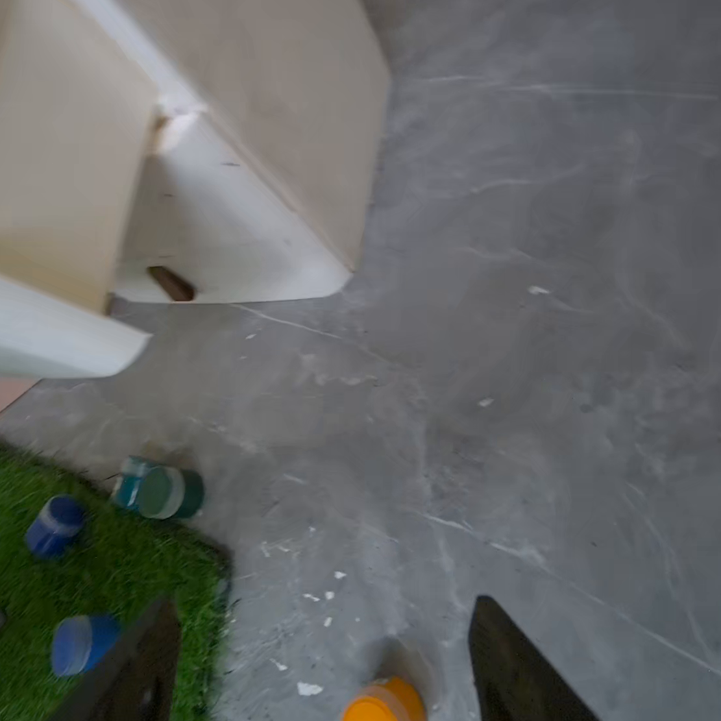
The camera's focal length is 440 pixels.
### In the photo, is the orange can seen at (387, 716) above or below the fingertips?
Below

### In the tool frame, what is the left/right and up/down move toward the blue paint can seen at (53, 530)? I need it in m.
Left by 0.214m / down by 0.180m

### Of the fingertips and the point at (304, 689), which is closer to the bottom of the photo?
The point at (304, 689)

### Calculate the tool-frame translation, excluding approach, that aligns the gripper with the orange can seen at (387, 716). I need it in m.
Right by 0.032m / down by 0.138m

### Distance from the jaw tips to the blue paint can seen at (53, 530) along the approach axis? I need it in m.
Around 0.198m

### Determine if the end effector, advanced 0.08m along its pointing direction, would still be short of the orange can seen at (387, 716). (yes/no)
No

